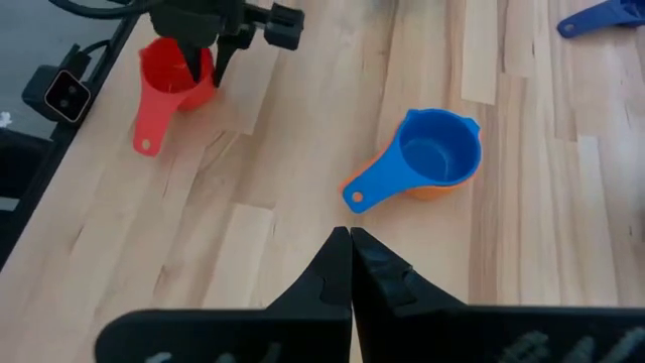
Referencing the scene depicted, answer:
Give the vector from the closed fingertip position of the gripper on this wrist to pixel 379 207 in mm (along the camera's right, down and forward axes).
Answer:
(53, 6, 235)

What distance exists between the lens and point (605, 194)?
0.35 meters

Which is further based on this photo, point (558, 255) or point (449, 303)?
point (558, 255)

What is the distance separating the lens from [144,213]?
336 mm

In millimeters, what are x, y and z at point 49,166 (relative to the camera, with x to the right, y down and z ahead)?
(-292, -18, 352)

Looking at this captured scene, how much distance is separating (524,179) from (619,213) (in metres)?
0.10

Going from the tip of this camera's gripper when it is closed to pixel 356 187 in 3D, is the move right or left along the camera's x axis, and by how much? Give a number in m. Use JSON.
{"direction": "right", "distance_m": 0.024}

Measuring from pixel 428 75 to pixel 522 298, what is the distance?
0.888 ft

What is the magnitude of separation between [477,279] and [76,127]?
460mm

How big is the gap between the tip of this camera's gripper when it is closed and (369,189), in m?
0.19

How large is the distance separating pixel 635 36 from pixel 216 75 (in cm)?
54.9

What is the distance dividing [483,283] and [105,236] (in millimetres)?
378

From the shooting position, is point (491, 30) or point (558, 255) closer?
point (558, 255)

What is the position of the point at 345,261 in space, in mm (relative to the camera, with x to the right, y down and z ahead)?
(6, 19, 79)

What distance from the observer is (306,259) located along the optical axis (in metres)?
0.32

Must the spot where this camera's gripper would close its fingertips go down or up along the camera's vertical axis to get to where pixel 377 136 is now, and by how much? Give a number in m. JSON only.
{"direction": "up", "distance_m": 0.072}

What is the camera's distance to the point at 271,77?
401mm

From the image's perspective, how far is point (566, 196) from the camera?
1.160 ft

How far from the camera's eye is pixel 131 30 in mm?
423

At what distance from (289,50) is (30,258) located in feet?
1.17

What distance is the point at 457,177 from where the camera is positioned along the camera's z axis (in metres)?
0.31

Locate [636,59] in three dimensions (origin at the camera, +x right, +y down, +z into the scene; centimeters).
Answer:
(41.3, -16.1, 42.4)

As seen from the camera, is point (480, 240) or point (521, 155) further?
point (521, 155)

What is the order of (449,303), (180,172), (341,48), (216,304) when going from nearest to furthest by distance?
(449,303) < (216,304) < (180,172) < (341,48)

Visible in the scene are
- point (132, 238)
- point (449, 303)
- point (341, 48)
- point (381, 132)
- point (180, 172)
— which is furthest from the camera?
point (341, 48)

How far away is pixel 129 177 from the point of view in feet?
1.15

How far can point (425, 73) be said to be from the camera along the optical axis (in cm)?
40.9
